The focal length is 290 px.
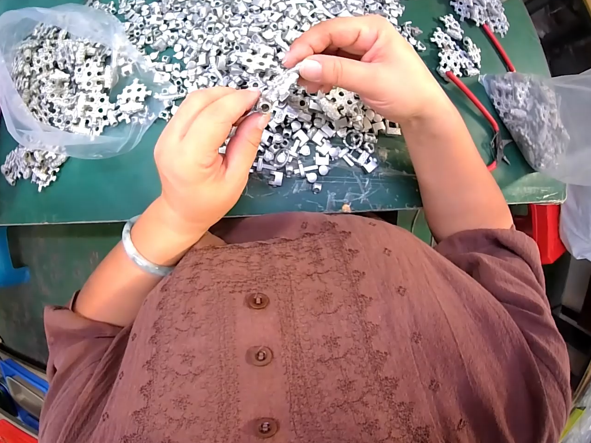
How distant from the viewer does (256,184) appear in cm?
28.7

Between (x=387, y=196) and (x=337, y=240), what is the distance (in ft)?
0.400

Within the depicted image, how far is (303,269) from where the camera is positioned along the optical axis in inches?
7.55

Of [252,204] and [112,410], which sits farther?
[252,204]

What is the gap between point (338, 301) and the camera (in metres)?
0.176

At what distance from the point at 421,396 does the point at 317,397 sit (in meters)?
0.062

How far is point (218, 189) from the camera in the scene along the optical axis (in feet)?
0.602

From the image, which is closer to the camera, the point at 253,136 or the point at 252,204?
the point at 253,136

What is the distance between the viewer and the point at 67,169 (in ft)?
0.860

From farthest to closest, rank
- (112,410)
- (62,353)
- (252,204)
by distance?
1. (252,204)
2. (62,353)
3. (112,410)

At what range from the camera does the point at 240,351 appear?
15.2 cm

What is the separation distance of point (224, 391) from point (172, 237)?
124 millimetres

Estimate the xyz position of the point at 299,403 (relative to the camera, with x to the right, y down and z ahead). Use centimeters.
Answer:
(0.7, 10.0, 13.4)

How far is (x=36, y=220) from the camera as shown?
10.33 inches

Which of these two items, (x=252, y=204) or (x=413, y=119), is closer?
(x=413, y=119)

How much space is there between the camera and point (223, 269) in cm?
19.3

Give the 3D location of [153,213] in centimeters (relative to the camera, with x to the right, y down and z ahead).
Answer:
(-11.5, -0.6, 21.1)

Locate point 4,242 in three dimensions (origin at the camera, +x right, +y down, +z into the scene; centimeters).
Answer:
(-121.9, 11.1, 72.8)

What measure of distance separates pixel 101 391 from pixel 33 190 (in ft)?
0.966

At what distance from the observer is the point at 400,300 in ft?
0.563

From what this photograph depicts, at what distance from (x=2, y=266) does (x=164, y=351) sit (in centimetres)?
135.2

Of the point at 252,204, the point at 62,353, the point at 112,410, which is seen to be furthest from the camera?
the point at 252,204

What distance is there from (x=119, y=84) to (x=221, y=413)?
0.338 meters
